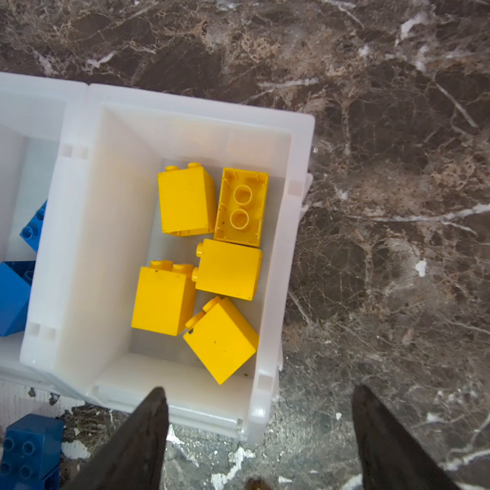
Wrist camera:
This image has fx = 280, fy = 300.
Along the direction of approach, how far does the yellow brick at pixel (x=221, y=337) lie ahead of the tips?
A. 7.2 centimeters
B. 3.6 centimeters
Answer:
A
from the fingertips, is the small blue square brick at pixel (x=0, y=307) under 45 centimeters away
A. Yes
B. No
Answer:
A
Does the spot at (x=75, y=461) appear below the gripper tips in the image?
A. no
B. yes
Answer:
B
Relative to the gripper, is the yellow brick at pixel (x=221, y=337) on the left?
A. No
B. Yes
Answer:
B
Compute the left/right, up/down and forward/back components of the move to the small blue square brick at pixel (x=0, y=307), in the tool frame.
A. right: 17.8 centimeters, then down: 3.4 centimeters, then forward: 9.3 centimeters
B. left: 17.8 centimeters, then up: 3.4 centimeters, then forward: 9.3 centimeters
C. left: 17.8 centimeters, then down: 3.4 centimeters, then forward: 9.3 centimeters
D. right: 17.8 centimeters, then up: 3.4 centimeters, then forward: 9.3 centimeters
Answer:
C
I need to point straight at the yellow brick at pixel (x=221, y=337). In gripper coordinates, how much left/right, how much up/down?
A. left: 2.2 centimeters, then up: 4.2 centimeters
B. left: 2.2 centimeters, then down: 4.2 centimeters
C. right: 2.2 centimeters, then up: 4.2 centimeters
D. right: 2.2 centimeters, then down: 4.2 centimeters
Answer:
B
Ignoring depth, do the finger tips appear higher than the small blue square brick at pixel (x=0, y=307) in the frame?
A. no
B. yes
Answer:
A
